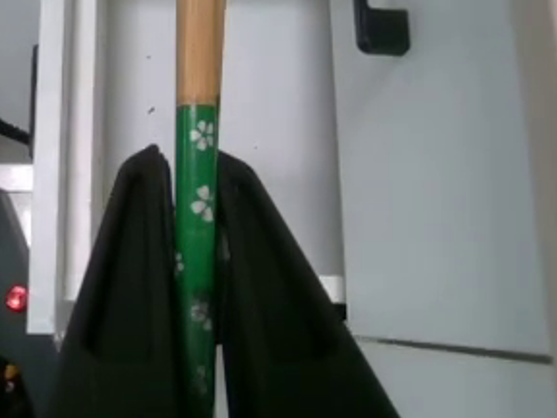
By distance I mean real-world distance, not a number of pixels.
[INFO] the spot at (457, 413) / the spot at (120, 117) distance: 41 cm.
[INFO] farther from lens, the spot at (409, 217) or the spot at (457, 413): The spot at (409, 217).
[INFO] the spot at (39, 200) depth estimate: 41 cm.
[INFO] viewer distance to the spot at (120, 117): 58 cm.
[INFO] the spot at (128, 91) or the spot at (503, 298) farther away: The spot at (128, 91).
